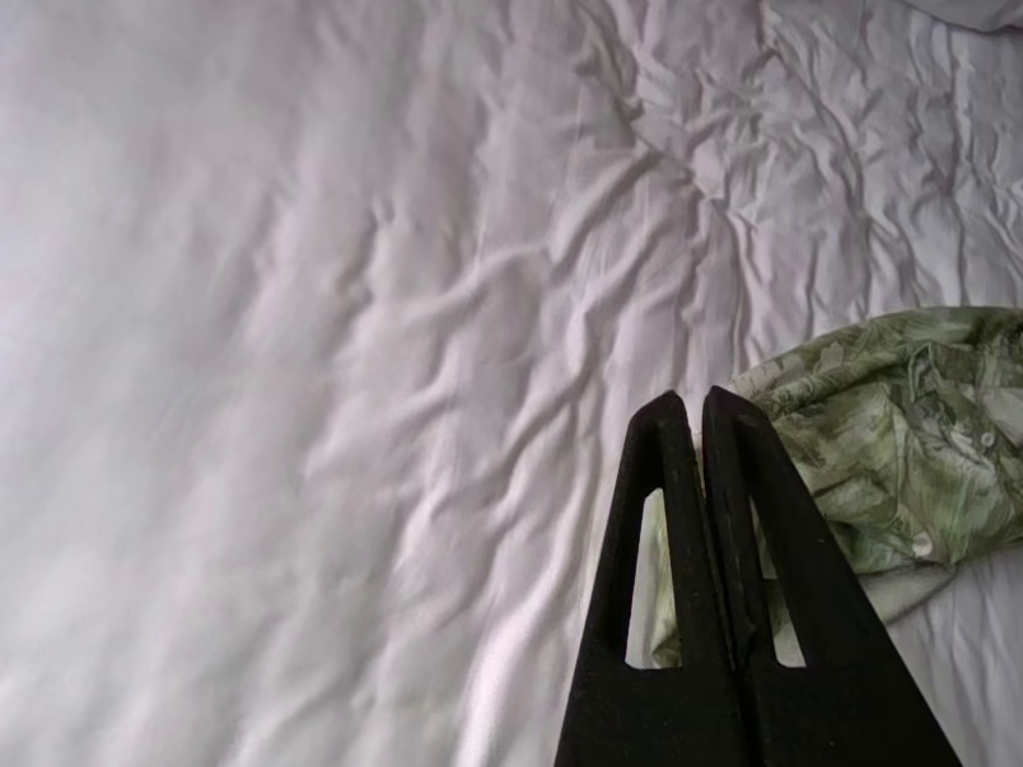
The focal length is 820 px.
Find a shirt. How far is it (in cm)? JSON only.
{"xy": [953, 433], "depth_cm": 67.2}
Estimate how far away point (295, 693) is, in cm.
46.8
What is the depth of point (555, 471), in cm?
58.0
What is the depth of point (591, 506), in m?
0.584
